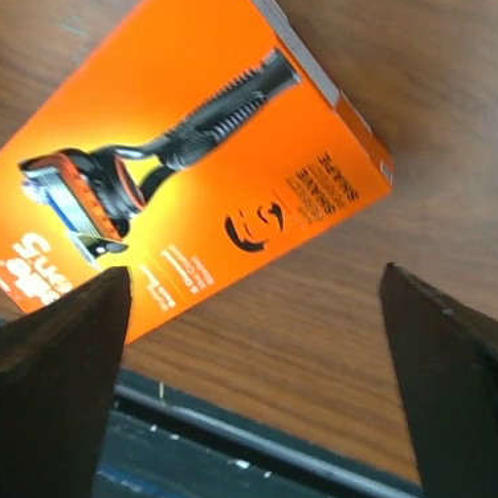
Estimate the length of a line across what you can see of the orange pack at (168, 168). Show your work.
Real size ~ 9.9 cm
Edge pixels: (72, 76), (266, 262)
Size in the image = sqrt((266 - 72)**2 + (262 - 76)**2) = 269 px
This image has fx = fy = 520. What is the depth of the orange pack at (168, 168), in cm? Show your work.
Distance from the camera = focal length * real size / size in the image = 520 * 9.9 / 269 = 19.1 cm
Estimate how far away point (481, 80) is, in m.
0.176
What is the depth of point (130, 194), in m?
0.205
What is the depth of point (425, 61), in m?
0.177
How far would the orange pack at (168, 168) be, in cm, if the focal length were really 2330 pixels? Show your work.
Distance from the camera = focal length * real size / size in the image = 2330 * 9.9 / 269 = 85.8 cm
